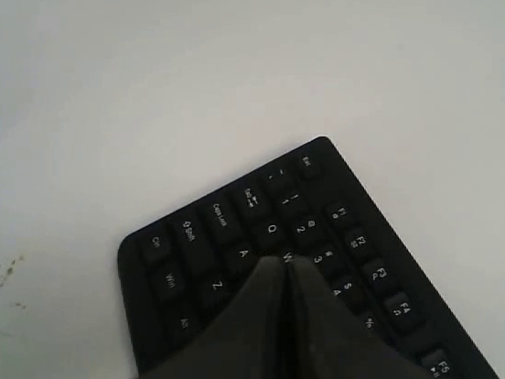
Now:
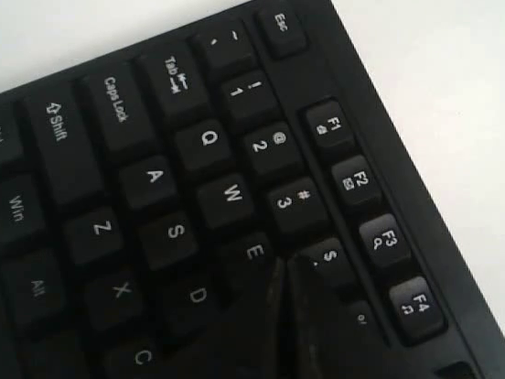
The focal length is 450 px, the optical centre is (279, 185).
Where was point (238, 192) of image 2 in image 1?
[291, 256]
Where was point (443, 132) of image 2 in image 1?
[415, 210]
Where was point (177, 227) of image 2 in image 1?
hidden
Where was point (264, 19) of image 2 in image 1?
[297, 161]
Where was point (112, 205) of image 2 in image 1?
[221, 272]
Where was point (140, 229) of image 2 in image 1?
[238, 283]
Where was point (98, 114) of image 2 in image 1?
[210, 224]
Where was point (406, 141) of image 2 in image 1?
[392, 218]
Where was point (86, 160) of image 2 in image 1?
[206, 249]
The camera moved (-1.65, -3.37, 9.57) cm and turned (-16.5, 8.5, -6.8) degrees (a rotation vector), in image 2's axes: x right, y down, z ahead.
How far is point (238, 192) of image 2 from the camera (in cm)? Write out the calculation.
Match in image 1: (291, 256)
Lens distortion: small
Corrected for the turn = (291, 256) rotated by (16.5, -8.5, 6.8) degrees = (223, 122)
Shift in y = 122 - 192 = -70 px
Pixels from centre = 122 - 185 = -63 px
Depth = (focal length * move down - pixels from centre * move ahead) / shift = (450 * (-3.37) - (-63) * 9.57) / (-70) = (-1516.5 - (-602.91)) / (-70) = -913.59 / (-70) = 13.1 cm
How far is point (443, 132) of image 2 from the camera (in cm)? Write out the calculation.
Match in image 1: (415, 210)
Lens distortion: small
Corrected for the turn = (415, 210) rotated by (16.5, -8.5, 6.8) degrees = (350, 92)
Shift in x = 350 - 443 = -93 px
Pixels from centre = 350 - 279 = 71 px
Depth = (focal length * move right - pixels from centre * move ahead) / shift = (450 * (-1.65) - 71 * 9.57) / (-93) = (-742.5 - 679.47) / (-93) = -1421.97 / (-93) = 15.3 cm
